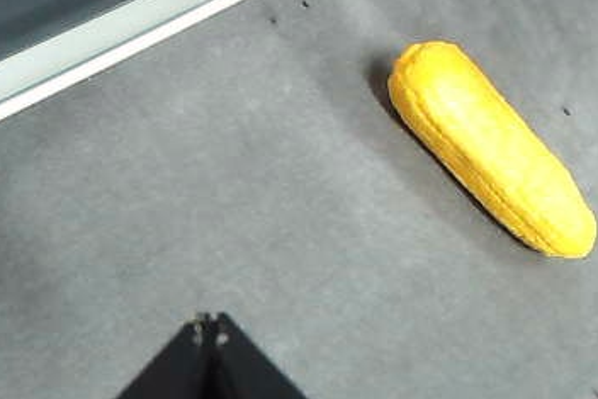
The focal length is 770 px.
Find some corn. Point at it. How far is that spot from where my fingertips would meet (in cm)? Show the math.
Where the fingertips would meet: pixel (216, 369), depth: about 12.3 cm
Corn: pixel (444, 97), depth: about 38.4 cm
Ahead = object depth - fingertip depth = 38.4 - 12.3 = 26.1 cm
Right of the fingertips: about 11.5 cm
Down from the fingertips: about -7.3 cm
Total distance = sqrt(ahead^2 + right^2 + down^2) = sqrt(26.1^2 + 11.5^2 + (-7.3)^2) = 29.4 cm
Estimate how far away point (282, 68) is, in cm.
40.7
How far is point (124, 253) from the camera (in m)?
0.342
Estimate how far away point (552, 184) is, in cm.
38.5
